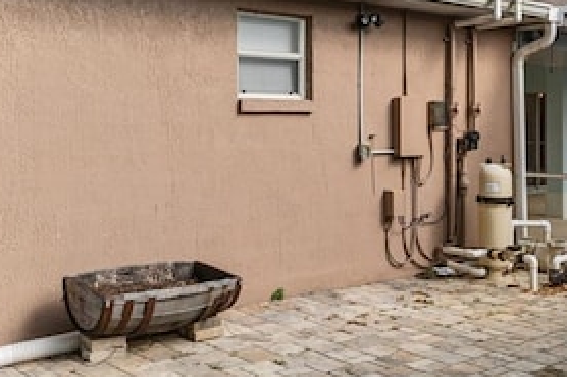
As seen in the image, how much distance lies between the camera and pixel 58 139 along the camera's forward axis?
555 centimetres

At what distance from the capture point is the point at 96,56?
5650 millimetres

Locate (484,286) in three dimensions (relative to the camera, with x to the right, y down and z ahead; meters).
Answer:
(1.89, 0.93, 6.96)

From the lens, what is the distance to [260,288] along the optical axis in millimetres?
6517

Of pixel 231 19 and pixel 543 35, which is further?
pixel 543 35

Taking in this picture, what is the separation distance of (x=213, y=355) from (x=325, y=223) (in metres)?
2.06

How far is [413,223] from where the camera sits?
7483 millimetres

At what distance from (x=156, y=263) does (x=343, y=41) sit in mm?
2564

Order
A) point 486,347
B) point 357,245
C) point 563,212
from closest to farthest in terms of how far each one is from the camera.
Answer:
point 486,347 < point 357,245 < point 563,212

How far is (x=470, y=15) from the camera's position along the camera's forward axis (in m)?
7.36

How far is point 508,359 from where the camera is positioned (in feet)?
15.5

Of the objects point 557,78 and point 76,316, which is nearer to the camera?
point 76,316

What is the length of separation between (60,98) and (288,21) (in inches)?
81.9

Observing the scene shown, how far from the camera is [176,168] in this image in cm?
604

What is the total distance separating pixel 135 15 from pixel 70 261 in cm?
182

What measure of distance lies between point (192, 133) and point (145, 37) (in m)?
0.81

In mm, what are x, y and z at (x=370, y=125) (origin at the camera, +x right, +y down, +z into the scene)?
(823, -599, 7088)

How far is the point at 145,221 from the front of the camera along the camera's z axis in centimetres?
594

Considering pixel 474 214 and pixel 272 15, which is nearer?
pixel 272 15

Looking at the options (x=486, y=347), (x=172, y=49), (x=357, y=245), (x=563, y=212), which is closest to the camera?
(x=486, y=347)

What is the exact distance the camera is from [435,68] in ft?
24.6

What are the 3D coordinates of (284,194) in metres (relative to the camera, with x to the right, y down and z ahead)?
(0.03, 0.05, 6.61)

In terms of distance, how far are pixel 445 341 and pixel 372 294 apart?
1585 millimetres
